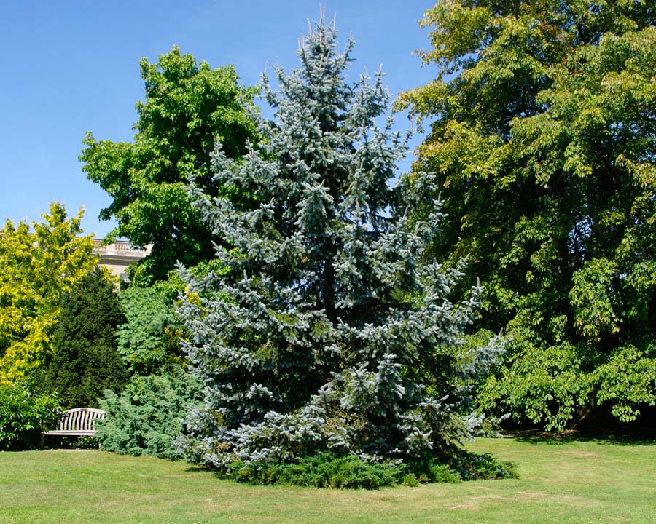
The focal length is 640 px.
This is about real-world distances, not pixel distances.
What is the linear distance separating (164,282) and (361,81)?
1262 centimetres

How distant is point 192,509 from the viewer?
350 inches

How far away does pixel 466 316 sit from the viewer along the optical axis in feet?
38.3

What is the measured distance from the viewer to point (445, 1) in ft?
74.3

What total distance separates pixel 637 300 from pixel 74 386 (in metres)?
15.7

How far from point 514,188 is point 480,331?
16.4 feet

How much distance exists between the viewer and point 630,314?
1761 cm

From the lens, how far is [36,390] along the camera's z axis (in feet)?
56.4

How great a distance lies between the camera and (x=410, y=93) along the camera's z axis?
2247cm

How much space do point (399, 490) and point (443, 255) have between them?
44.3 ft

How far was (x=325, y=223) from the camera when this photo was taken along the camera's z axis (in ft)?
39.4

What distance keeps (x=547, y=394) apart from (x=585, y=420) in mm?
5437

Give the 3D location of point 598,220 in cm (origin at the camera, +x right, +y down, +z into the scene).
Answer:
(811, -126, 1919)

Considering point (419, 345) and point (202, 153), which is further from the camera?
point (202, 153)

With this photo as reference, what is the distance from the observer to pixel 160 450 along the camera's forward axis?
15008mm

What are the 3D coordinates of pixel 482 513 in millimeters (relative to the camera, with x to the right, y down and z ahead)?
(2125, 3471, 8805)

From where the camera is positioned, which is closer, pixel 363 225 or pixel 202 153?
pixel 363 225

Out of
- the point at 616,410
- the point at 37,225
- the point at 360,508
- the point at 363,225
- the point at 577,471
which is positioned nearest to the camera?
the point at 360,508

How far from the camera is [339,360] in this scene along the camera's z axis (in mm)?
12094

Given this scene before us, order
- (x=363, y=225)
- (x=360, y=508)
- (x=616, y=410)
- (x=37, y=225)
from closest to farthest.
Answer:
(x=360, y=508) < (x=363, y=225) < (x=616, y=410) < (x=37, y=225)

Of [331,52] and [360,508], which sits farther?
[331,52]

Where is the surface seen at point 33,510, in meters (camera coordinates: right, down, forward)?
(-3.86, 3.26, 8.36)

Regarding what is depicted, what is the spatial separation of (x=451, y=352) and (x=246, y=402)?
9.32 m
